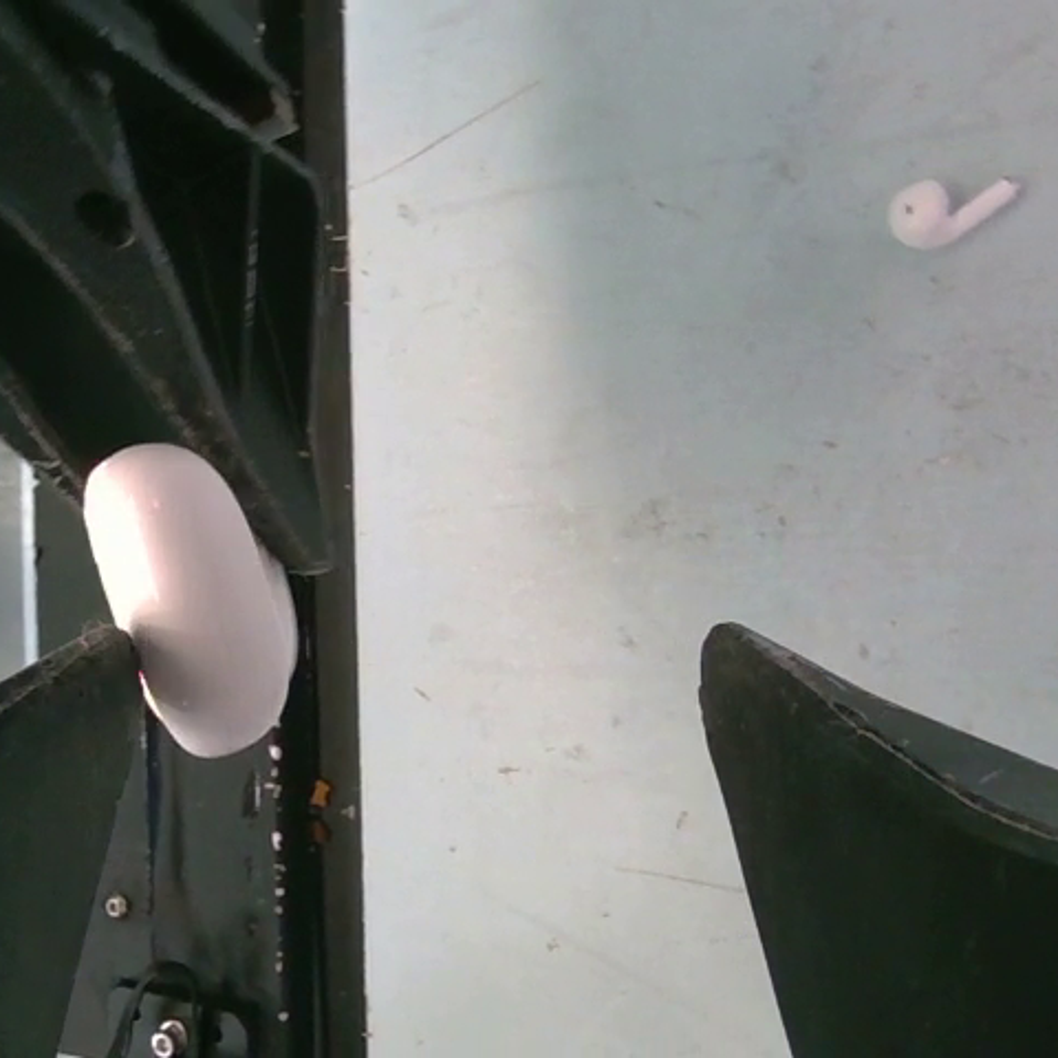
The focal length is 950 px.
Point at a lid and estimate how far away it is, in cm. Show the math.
Location: (188, 596)
Endpoints: (137, 445), (258, 739)
Span in the image = √((258 - 137)² + (739 - 445)²) = 318 px
Physical span ≈ 5.6 cm
Depth = focal length × physical span / span in the image = 950 × 5.6 / 318 = 16.7 cm
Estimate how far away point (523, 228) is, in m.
0.315
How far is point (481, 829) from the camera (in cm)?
32.5
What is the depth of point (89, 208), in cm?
13.7
